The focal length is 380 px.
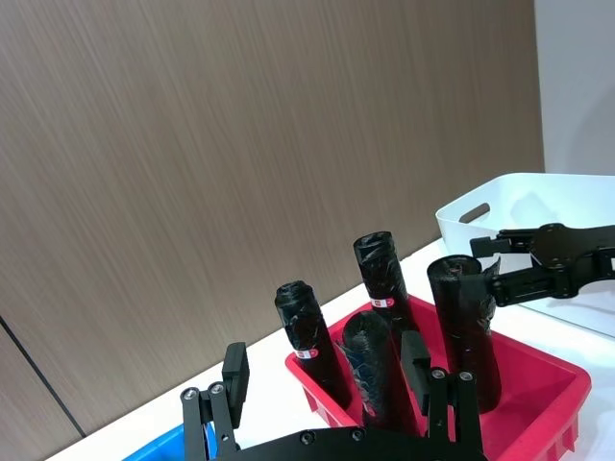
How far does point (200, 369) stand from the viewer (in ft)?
1.881

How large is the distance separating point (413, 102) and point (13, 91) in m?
0.569

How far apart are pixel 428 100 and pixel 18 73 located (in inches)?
23.46

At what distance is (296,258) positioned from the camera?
61.4 centimetres

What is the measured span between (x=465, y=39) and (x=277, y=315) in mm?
596

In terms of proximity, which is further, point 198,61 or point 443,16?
point 443,16

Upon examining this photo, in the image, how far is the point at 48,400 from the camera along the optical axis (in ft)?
1.589

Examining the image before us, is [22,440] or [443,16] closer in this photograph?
[22,440]

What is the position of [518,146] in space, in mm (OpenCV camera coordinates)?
(450, -170, 809)

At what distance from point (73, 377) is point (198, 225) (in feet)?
0.843

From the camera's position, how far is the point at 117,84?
0.457m

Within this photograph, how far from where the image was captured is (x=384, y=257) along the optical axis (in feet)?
1.379

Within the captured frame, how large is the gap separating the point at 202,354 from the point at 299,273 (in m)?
0.194

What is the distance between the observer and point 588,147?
0.766m

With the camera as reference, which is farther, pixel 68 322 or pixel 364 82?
pixel 364 82

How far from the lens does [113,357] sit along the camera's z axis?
51.3 centimetres

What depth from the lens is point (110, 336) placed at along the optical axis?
506 millimetres

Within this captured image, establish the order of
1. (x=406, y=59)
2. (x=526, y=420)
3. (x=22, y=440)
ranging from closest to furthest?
(x=526, y=420) < (x=22, y=440) < (x=406, y=59)

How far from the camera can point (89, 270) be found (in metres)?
0.480

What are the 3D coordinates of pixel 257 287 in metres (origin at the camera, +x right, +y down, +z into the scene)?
(-0.082, 0.097, 0.591)

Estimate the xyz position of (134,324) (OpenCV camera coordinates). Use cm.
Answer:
(-24.0, 13.6, 51.6)

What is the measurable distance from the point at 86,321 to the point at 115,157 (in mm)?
217

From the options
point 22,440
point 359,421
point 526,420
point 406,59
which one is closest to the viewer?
point 526,420
